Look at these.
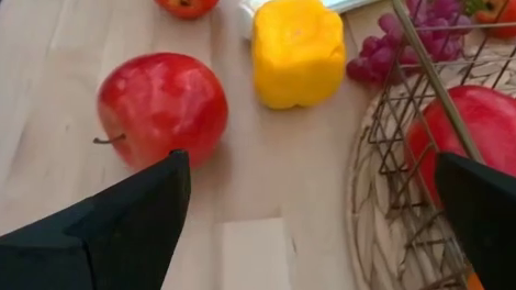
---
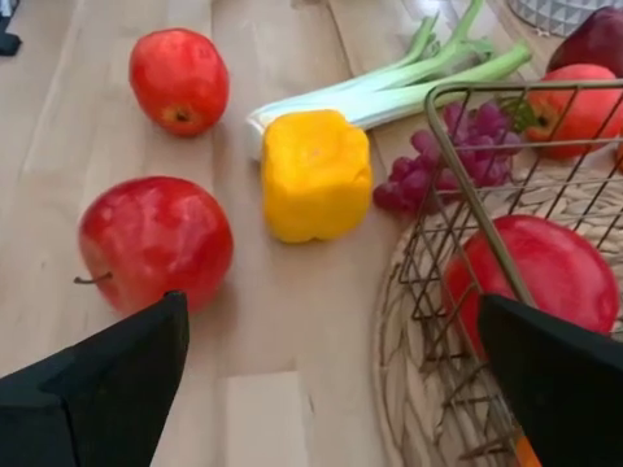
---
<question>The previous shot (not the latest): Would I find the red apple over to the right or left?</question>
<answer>left</answer>
